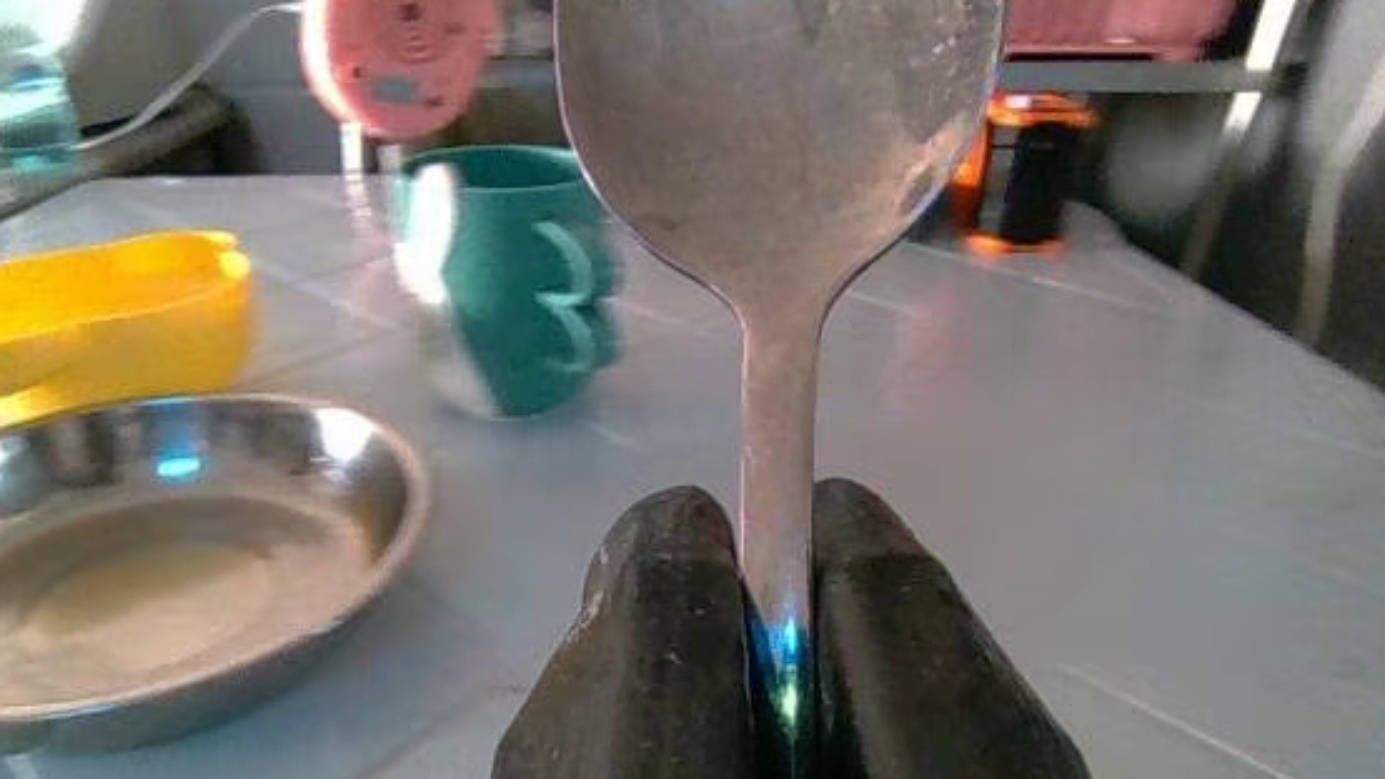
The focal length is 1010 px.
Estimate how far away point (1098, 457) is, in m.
0.390
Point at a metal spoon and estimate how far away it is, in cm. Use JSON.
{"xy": [782, 26], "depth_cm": 10.8}
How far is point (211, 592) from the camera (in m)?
0.290
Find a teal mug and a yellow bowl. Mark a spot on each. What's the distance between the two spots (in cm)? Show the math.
Teal mug: pixel (504, 256), depth ≈ 35.8 cm
Yellow bowl: pixel (36, 336), depth ≈ 31.9 cm
Gap in the image plane ≈ 14.7 cm
Depth gap = 35.8 − 31.9 = 3.9 cm
Distance = √(gap in the image plane² + depth gap²) = √(14.7² + 3.9²) = 15.2 cm
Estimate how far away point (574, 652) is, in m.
0.071
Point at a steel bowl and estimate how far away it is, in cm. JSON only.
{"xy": [108, 577], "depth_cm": 29.4}
